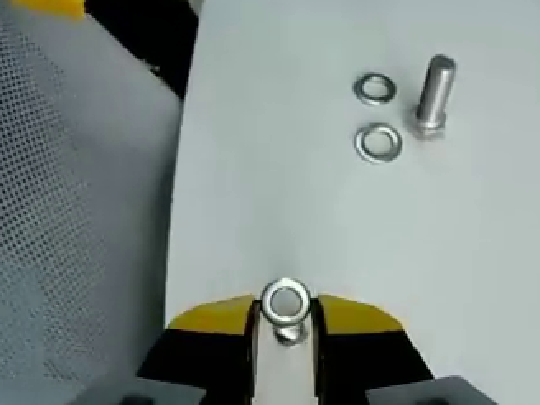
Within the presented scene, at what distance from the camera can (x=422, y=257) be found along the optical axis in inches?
8.03

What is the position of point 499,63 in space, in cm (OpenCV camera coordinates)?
(22.5, -12.6, 26.6)

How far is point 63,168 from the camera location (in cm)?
18.5

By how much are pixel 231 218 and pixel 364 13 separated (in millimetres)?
259

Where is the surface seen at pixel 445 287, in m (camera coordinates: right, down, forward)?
(0.107, 0.056, 0.193)

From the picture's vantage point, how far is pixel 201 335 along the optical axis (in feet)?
0.276

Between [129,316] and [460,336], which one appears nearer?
[460,336]

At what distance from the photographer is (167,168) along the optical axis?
0.283 meters

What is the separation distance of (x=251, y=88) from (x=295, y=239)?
14.4cm

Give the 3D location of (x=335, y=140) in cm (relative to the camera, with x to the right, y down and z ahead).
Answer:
(4.8, -4.5, 25.3)

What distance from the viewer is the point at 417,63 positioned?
278 mm

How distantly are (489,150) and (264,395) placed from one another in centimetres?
23.2

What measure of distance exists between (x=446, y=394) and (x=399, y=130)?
223 millimetres

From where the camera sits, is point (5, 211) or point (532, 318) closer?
point (5, 211)

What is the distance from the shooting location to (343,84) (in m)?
0.278

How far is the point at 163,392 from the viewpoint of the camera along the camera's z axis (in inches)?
2.38

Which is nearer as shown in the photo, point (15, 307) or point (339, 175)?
point (15, 307)

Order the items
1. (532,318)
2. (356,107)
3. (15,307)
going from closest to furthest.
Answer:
(15,307)
(532,318)
(356,107)

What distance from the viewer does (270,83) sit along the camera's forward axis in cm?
29.1

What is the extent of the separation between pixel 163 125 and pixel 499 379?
312 mm

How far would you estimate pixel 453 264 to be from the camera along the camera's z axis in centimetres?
19.8

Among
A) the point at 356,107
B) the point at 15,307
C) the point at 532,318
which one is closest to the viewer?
the point at 15,307

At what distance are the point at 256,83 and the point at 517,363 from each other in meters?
0.299
